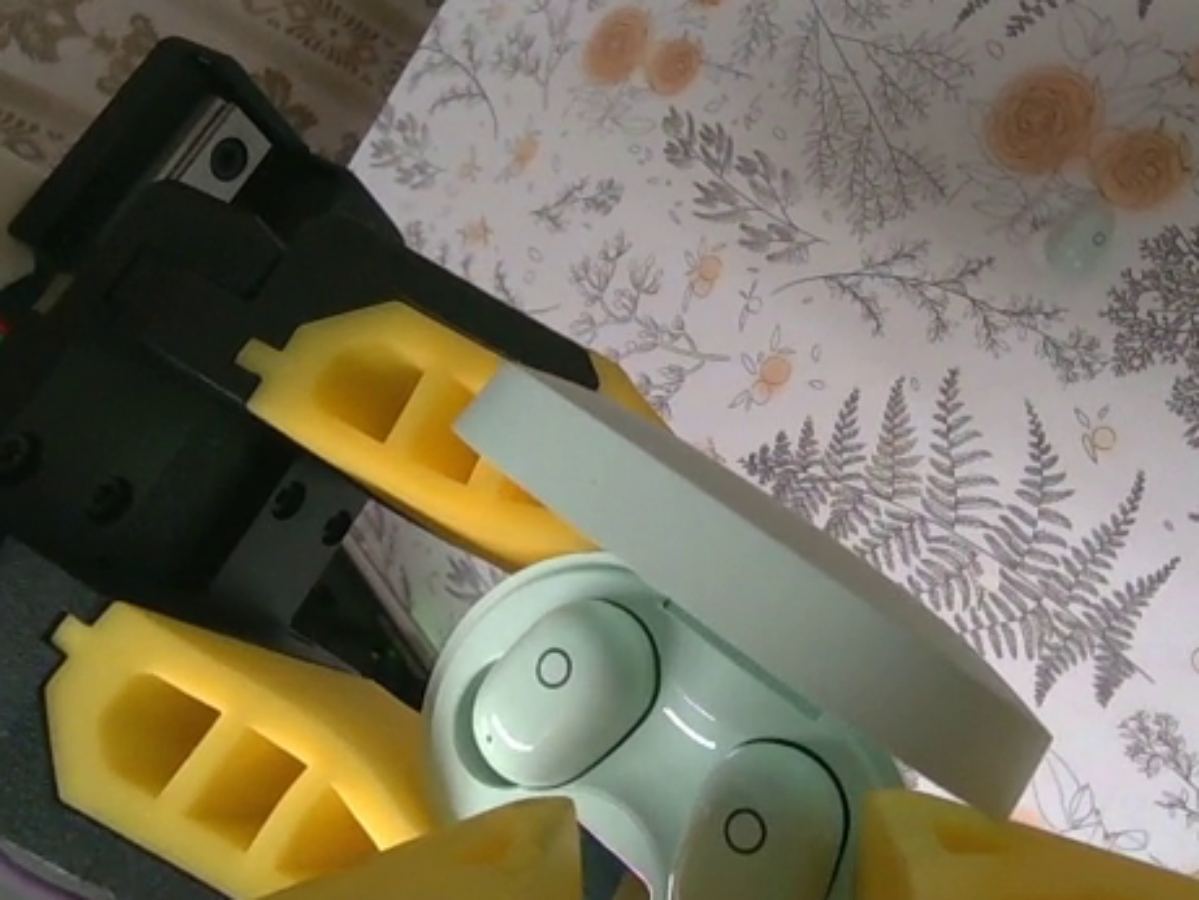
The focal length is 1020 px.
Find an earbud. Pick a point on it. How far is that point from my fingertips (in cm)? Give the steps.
Where the fingertips would meet: pixel (725, 841), depth ≈ 9.3 cm
Earbud: pixel (576, 688), depth ≈ 10.5 cm
Forward = object depth - fingertip depth = 10.5 - 9.3 = 1.2 cm
Right of the fingertips ≈ -1.5 cm
Down from the fingertips ≈ -1.2 cm
Distance = √(forward² + right² + down²) = √(1.2² + (-1.5)² + (-1.2)²) = 2.3 cm
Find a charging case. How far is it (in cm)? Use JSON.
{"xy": [789, 643], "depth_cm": 7.7}
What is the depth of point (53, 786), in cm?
10.3
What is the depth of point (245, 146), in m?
0.135
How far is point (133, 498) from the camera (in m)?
0.131
